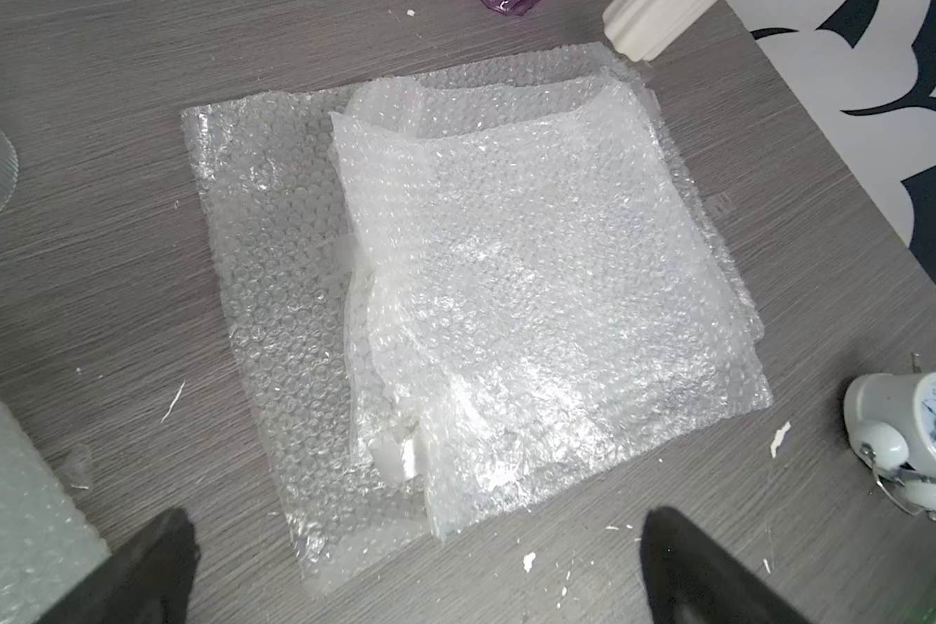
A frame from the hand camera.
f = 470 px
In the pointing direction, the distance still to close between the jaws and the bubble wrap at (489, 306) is 9 inches.
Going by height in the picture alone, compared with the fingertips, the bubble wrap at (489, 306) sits higher.
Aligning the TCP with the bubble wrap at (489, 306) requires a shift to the right.
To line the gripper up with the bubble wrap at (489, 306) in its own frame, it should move 2 inches to the right and 3 inches down.
